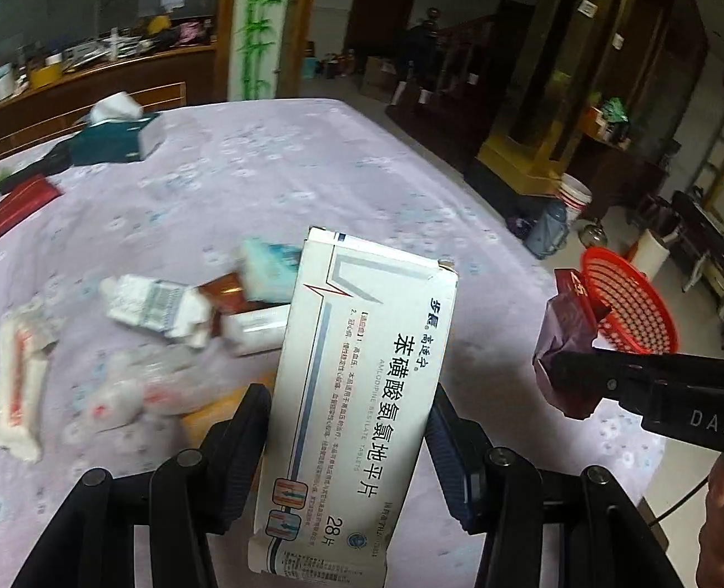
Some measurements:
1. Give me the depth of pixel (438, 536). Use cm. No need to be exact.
17
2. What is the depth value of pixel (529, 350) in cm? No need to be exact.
30
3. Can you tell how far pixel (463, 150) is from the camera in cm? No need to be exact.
242
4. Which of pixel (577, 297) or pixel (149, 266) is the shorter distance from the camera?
pixel (577, 297)
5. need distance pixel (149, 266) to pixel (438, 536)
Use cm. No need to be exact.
33
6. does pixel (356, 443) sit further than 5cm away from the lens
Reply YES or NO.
YES
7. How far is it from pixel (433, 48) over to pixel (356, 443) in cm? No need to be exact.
330
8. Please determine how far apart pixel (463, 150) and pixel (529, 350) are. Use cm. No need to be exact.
250
